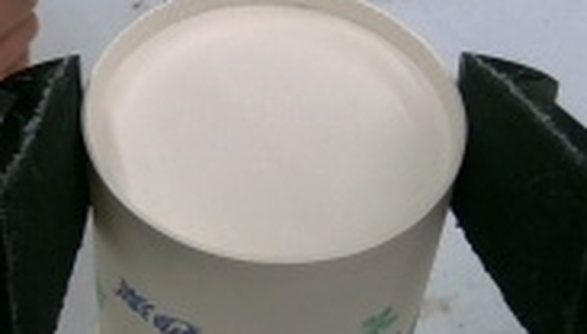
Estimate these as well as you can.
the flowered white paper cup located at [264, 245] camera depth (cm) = 8.0
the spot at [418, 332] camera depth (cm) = 26.3
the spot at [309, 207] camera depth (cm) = 8.4
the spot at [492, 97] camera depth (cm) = 9.3
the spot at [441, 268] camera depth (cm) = 28.5
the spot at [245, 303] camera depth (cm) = 8.5
